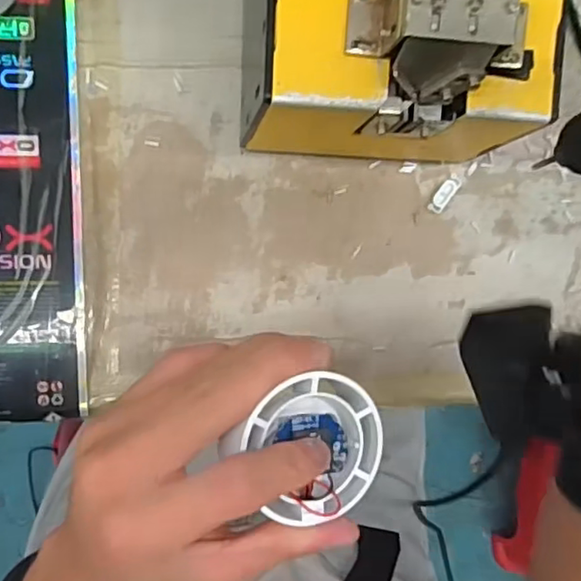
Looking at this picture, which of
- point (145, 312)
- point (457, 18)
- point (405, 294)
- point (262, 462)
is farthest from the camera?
point (405, 294)

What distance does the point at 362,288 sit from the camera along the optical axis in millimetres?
338

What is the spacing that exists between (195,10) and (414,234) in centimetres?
16.4

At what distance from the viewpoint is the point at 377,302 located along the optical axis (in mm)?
339

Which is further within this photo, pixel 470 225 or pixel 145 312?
pixel 470 225

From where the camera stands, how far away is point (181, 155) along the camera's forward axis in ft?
1.055

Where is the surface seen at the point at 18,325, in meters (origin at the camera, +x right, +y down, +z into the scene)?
(-0.138, 0.018, 0.292)

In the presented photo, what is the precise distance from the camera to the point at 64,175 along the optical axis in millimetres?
306

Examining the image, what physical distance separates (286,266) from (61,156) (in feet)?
0.425

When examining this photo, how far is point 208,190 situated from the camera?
323 millimetres

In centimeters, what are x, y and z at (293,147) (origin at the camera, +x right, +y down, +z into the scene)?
(0.1, -7.5, 33.6)

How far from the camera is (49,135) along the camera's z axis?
12.07 inches

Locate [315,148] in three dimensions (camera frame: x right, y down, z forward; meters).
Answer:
(0.012, -0.075, 0.340)

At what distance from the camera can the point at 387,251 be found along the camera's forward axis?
13.54 inches

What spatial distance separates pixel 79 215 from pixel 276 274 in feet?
0.352

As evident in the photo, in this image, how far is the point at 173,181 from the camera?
0.319m

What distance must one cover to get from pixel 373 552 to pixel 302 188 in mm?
264

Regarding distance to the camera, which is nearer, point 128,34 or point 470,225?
point 128,34

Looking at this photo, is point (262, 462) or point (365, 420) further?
point (365, 420)

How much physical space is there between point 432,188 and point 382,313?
74 mm

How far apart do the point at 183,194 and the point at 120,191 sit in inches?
1.29

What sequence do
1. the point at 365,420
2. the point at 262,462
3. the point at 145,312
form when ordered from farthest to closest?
the point at 145,312 → the point at 365,420 → the point at 262,462

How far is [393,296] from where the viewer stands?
0.341 metres
